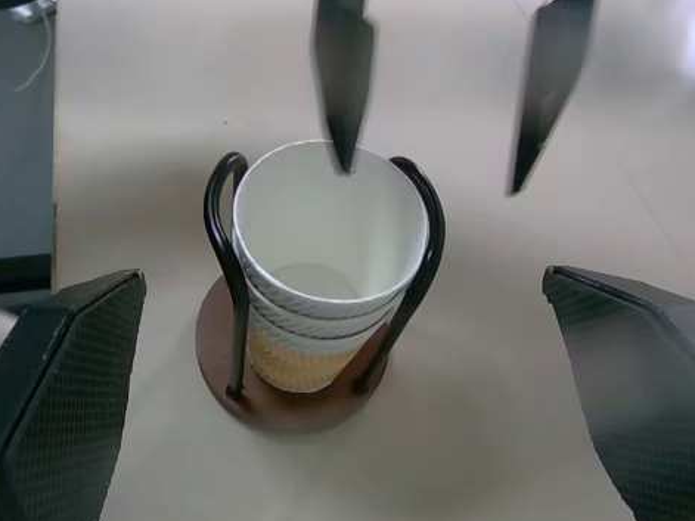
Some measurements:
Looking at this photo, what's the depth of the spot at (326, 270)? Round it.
0.27 m
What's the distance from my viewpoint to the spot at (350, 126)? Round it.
0.18 m
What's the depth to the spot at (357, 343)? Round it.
0.23 m
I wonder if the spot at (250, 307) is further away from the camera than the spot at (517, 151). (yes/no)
yes
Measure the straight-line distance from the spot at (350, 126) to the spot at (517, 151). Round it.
0.05 m
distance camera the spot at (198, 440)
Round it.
0.27 m
